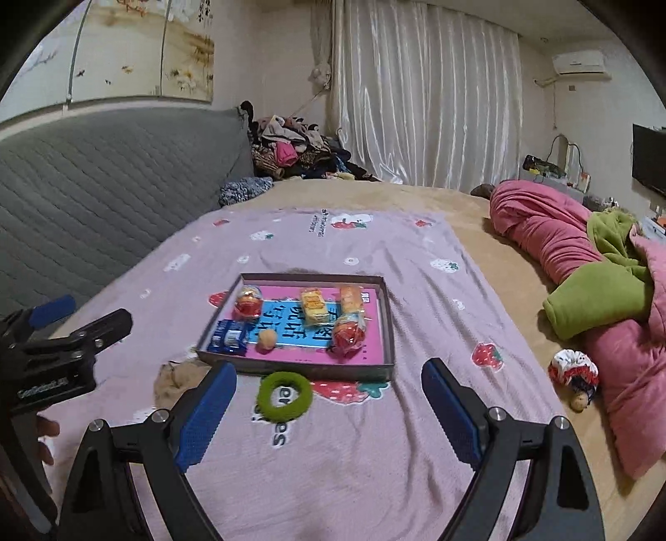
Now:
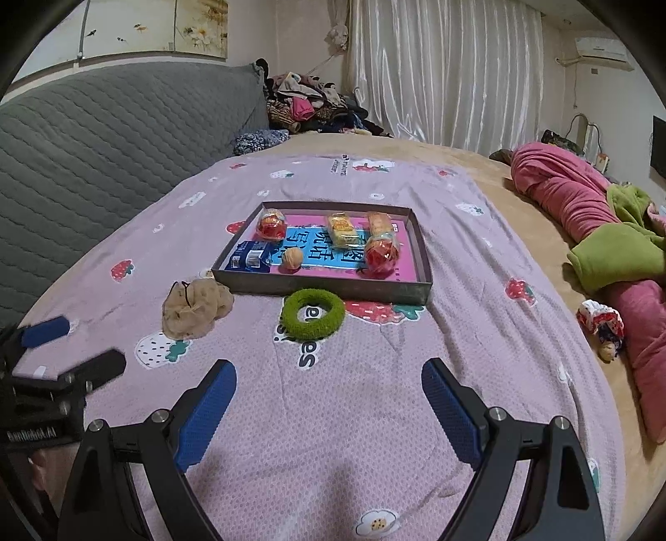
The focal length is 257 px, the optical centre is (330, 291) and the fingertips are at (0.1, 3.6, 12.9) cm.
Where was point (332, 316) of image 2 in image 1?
[301, 399]
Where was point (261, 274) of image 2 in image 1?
[239, 357]
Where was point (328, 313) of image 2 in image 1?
[298, 395]
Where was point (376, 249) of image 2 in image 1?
[342, 333]
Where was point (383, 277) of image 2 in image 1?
[350, 357]
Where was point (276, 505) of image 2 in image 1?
out of view
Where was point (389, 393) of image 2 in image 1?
[348, 469]
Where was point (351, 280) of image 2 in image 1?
[319, 364]
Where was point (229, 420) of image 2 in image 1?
[214, 487]
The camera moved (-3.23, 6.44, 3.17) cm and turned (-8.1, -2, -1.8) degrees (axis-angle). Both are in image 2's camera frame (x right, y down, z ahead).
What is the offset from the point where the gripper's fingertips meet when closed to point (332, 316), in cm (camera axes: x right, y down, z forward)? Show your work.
Same point in image 1: (301, 399)
Lens distortion: too large to triangulate
Depth ≈ 28.1 cm
Right of the camera = (x − centre x) × depth ÷ focal length = (332 − 330) × 28.1 ÷ 257 = 0.2 cm
Down from the camera = (y − centre y) × depth ÷ focal length = (316 − 291) × 28.1 ÷ 257 = 2.7 cm
From the fingertips = (right, down, depth) − fingertips = (0.2, 2.7, 28.1) − (0.1, 3.6, 12.9) = (0.1, -0.9, 15.2) cm
Between the fingers? no
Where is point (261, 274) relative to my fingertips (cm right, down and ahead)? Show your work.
Same point in image 1: (239, 357)
Lens distortion: too large to triangulate
Depth ≈ 32.5 cm
Right of the camera ≈ -8.9 cm
Down from the camera ≈ -2.1 cm
From the fingertips = (right, down, depth) − fingertips = (-8.9, -2.1, 32.5) − (0.1, 3.6, 12.9) = (-9.0, -5.7, 19.6) cm
Between the fingers? no
